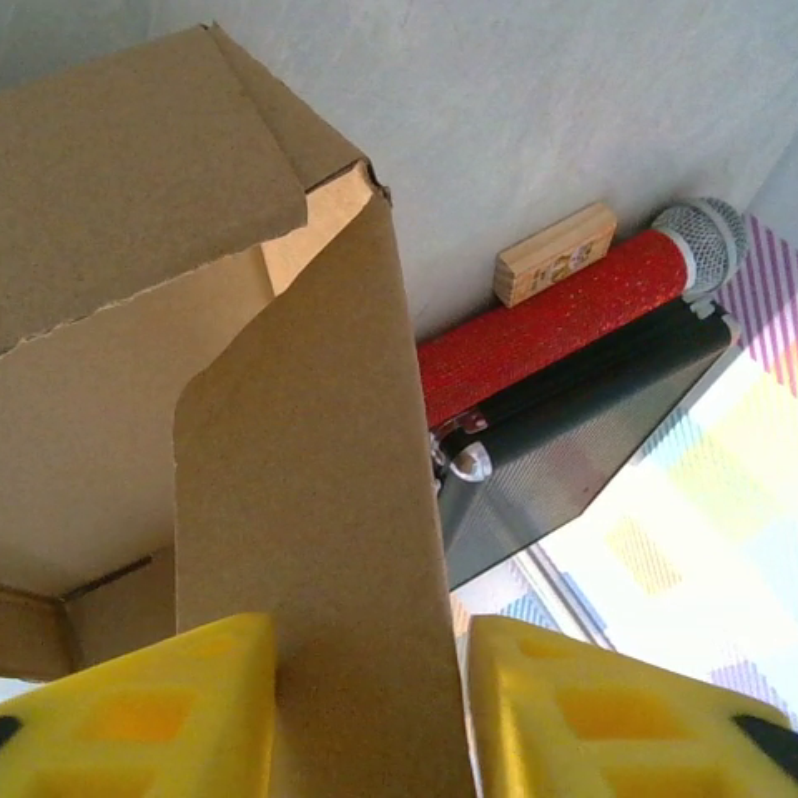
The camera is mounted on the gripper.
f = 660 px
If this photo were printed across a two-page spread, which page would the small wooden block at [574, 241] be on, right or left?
right

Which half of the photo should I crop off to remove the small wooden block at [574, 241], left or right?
right

